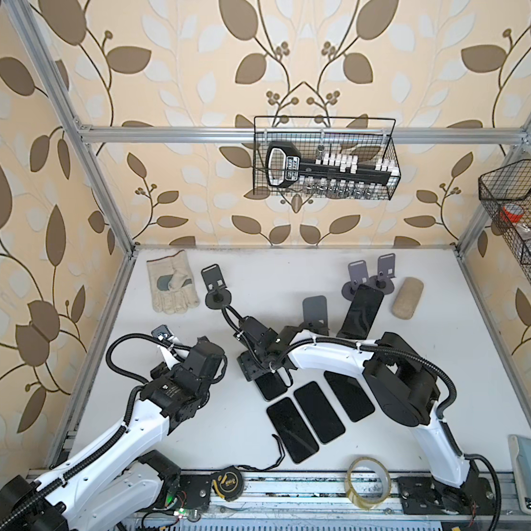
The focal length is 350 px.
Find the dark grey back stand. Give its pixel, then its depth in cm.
(218, 296), 109.7 cm
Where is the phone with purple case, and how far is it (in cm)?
(285, 417), 86.6 cm
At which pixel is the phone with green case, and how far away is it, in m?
(310, 398), 0.889 m
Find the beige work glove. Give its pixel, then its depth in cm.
(171, 278), 112.4 cm
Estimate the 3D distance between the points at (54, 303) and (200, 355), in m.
0.487
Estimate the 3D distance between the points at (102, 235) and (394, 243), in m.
0.987
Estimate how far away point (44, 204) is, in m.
0.837
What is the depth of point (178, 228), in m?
1.204
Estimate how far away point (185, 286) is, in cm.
110.9
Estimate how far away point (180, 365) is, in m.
0.640
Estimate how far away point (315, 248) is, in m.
1.249
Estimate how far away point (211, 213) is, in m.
1.158
